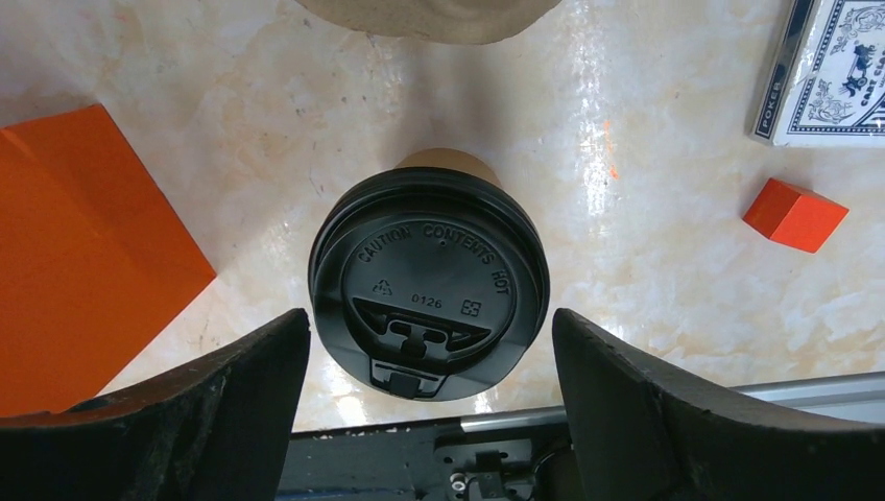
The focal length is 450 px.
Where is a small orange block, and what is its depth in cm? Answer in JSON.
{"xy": [794, 216], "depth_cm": 21.0}
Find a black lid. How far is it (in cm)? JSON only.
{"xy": [428, 273], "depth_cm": 13.0}
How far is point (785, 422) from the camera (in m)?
0.061
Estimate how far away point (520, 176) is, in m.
0.236
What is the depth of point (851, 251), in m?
0.242
